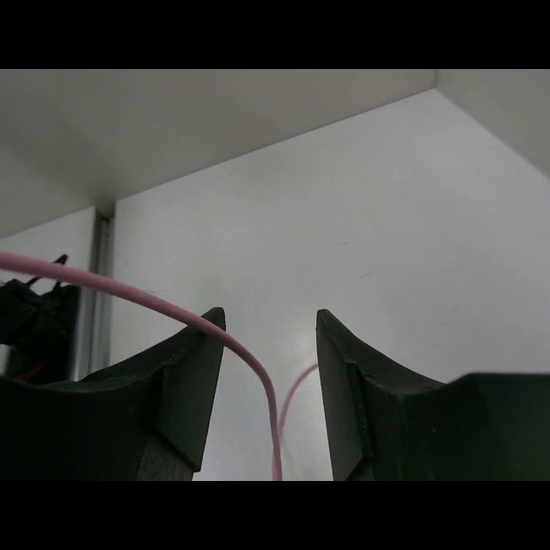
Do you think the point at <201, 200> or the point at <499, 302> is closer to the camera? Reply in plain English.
The point at <499, 302> is the nearer one.
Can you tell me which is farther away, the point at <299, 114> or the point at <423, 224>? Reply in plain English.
Looks like the point at <299, 114>.
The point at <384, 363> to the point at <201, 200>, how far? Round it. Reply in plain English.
The distance is about 60cm.
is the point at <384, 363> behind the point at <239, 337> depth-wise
No.
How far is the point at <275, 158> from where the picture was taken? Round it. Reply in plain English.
The camera is 66cm from the point at <275, 158>.
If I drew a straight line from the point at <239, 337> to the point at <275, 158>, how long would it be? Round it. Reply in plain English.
About 38cm apart.
